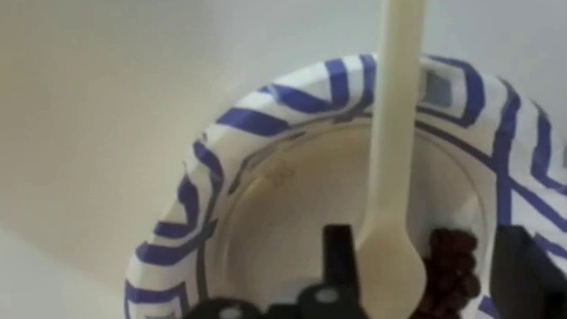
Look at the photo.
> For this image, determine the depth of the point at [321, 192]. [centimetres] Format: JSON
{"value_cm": 21.8}
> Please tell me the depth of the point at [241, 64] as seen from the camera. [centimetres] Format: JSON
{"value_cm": 20.1}
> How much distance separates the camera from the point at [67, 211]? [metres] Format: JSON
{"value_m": 0.203}
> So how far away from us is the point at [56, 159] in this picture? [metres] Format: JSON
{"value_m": 0.197}
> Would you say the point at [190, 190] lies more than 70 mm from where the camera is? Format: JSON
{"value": true}
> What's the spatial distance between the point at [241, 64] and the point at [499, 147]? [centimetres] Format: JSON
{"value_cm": 8.5}
